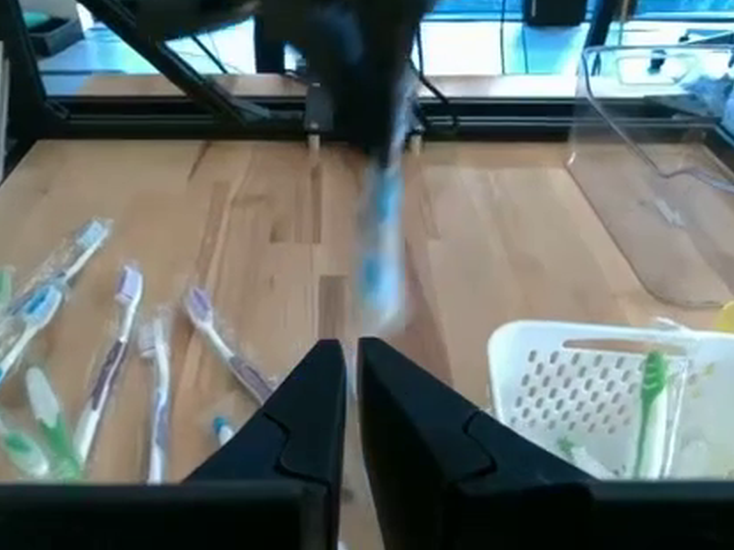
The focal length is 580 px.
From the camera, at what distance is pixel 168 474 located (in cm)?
31.2

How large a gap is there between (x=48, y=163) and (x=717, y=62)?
72.8 cm

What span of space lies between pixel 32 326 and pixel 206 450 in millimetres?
146

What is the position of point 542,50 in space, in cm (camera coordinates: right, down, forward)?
(88.8, -115.6, 302.2)

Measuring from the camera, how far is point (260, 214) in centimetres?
50.3

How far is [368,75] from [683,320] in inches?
12.57

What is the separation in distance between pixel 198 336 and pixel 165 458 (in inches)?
3.77

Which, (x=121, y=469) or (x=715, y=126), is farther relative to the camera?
(x=715, y=126)

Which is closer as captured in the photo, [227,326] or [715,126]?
[227,326]

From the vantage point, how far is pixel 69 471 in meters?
0.291

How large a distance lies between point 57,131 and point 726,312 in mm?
615

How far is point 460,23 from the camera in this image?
3329 mm

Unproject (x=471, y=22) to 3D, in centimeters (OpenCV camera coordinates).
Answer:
(59.5, -146.8, 336.4)

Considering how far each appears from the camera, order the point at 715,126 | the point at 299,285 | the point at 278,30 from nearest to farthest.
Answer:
1. the point at 278,30
2. the point at 299,285
3. the point at 715,126

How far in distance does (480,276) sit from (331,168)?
0.647ft

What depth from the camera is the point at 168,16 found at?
0.235 meters

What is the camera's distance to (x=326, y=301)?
1.399 ft

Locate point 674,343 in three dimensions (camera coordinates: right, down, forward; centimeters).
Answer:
(15.0, 3.4, 30.0)

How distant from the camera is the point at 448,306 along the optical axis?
1.413 feet

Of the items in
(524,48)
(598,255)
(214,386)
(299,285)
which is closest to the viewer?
(214,386)

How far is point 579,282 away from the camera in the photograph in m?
0.461

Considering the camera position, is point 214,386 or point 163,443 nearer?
point 163,443

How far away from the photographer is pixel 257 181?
1.792ft
